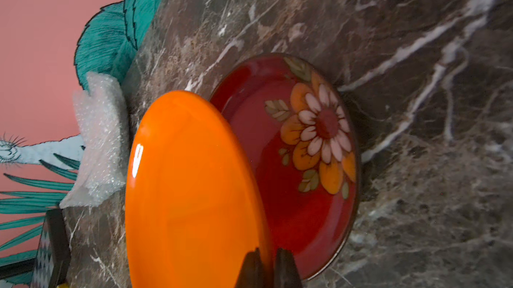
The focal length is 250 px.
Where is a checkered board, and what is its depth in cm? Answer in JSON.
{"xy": [54, 251], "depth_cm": 53.8}
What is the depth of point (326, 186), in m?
0.16
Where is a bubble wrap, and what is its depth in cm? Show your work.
Pixel: (100, 105)
Endpoints: (91, 205), (107, 74)
Size in pixels = √((107 − 91)² + (205 − 74)²) = 132 px
Real size ≈ 20.2 cm
Depth = focal length × real size / size in pixels = 250 × 20.2 / 132 = 38.3 cm
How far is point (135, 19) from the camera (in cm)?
38.6
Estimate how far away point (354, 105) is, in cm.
16.2
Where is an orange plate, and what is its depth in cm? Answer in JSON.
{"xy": [195, 218], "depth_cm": 15.4}
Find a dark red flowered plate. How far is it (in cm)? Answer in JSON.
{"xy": [283, 110], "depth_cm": 18.7}
